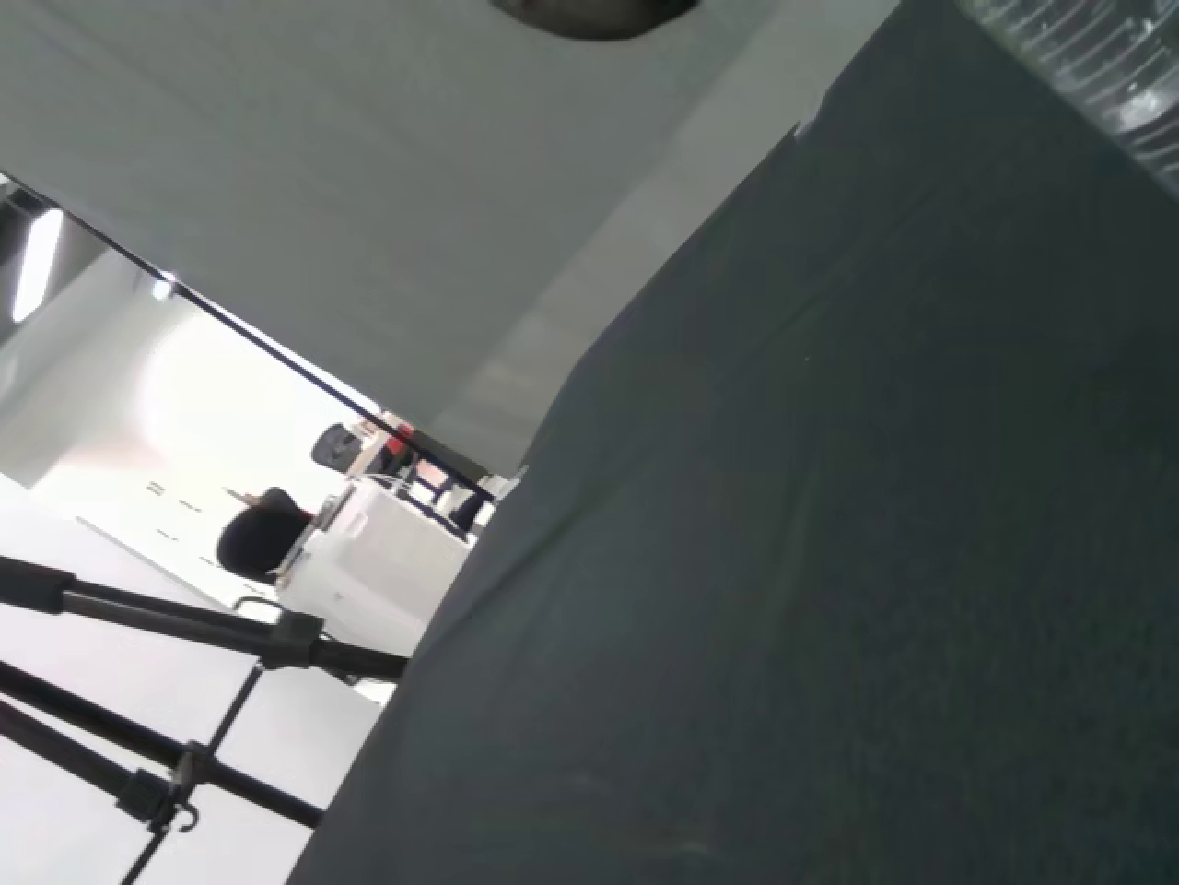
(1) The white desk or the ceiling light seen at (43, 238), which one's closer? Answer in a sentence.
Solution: The closer one is the white desk.
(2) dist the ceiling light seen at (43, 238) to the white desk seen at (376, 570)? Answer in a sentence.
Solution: My estimate is 610.9 cm.
